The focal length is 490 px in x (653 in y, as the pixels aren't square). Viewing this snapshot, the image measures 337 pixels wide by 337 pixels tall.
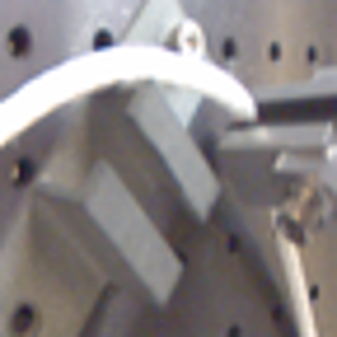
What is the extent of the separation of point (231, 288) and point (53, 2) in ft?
0.292

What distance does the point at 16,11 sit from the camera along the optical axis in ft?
0.359

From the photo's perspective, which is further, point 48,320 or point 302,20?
point 302,20

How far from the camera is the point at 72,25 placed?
11.9cm

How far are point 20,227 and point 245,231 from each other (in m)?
0.080

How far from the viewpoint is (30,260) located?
0.111m

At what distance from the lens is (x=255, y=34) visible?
162 mm

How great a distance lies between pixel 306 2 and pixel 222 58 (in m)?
0.051

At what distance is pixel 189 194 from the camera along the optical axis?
110 millimetres

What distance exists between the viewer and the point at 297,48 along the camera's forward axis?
178 mm

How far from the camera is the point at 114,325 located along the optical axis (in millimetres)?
131

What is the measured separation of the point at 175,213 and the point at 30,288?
48 mm

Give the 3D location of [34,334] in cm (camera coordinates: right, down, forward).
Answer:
(-3.2, 3.0, 11.3)

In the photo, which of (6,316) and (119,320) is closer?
(6,316)

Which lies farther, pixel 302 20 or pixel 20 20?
pixel 302 20

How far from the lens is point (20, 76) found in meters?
0.111

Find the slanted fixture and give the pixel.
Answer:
(137, 194)

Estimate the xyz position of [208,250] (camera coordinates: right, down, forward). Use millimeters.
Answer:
(12, 19, 152)
